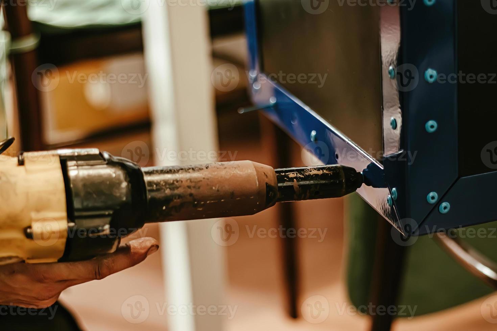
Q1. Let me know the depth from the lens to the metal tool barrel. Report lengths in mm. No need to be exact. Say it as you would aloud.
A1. five hundred eighty-two millimetres

